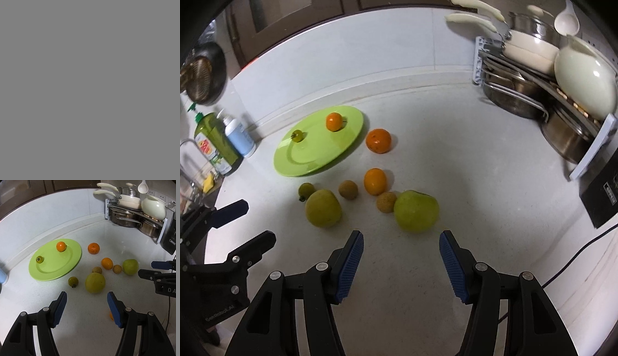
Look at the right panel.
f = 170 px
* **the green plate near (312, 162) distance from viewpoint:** 11.1 in.
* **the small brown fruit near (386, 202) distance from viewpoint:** 8.1 in.
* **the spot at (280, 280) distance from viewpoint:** 2.3 in.
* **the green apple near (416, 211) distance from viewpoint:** 6.8 in.
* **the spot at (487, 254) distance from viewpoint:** 6.9 in.
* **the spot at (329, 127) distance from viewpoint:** 12.2 in.
